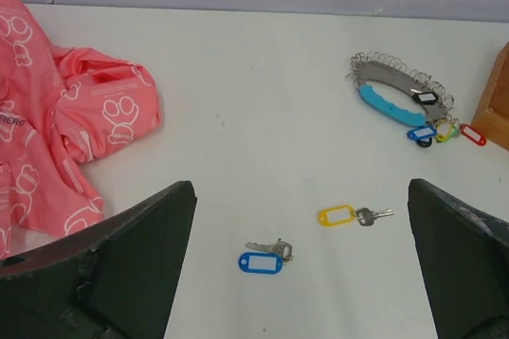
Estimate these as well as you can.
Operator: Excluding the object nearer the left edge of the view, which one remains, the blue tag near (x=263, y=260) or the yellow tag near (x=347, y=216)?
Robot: The yellow tag
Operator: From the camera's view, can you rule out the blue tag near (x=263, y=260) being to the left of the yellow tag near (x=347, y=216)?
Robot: No
